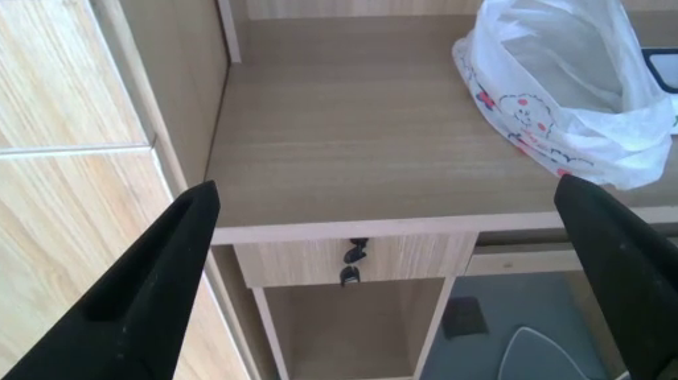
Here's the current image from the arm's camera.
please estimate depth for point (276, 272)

546 mm

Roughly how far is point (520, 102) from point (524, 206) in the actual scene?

125 mm

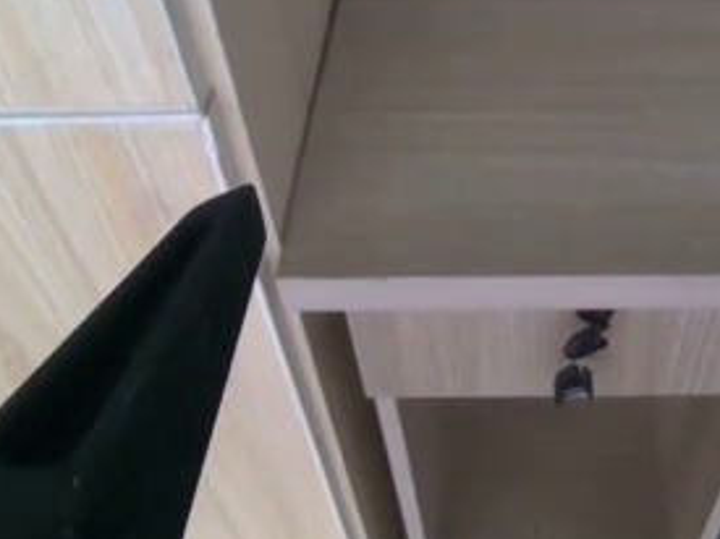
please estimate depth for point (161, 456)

100 mm

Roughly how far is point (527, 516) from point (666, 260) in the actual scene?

592 mm

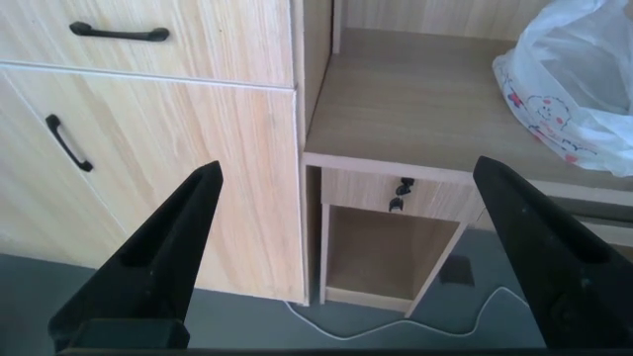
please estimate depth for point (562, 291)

81 mm

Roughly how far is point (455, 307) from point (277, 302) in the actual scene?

589 mm

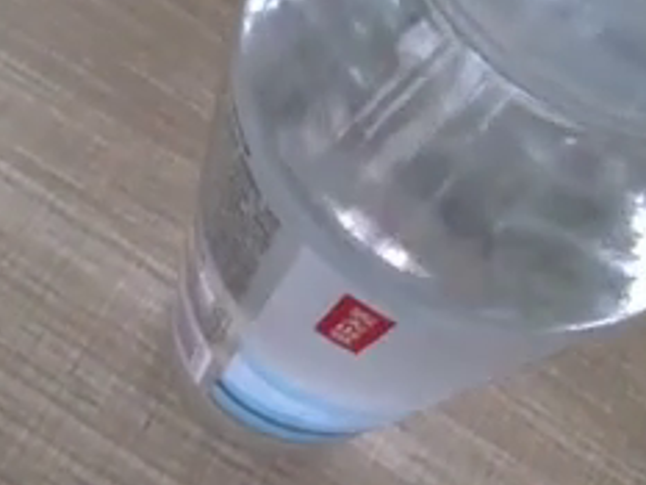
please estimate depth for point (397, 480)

239 mm

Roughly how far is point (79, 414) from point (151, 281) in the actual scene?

40 mm

